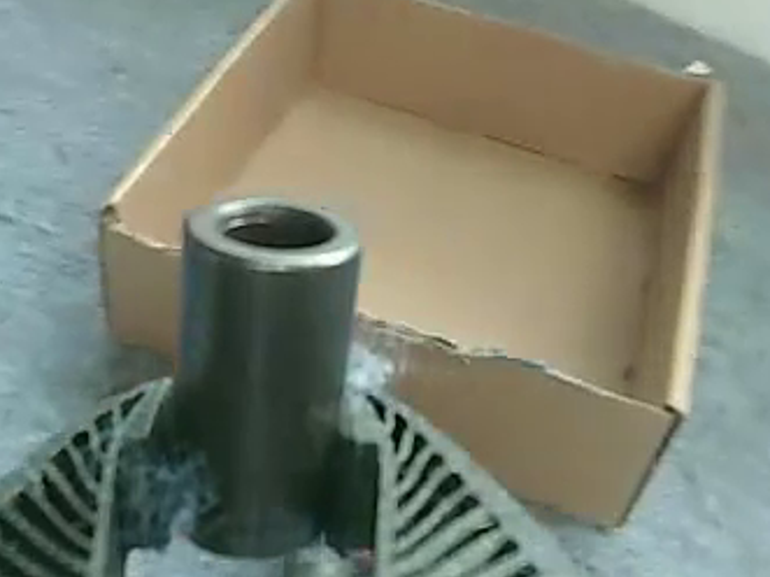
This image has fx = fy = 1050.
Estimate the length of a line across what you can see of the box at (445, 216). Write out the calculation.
True size ≈ 15.2 cm
Endpoints: (177, 113), (698, 314)
Size in pixels = √((698 - 177)² + (314 - 113)²) = 558 px
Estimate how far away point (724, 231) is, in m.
0.38
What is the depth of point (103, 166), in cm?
36.5
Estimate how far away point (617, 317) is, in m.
0.33
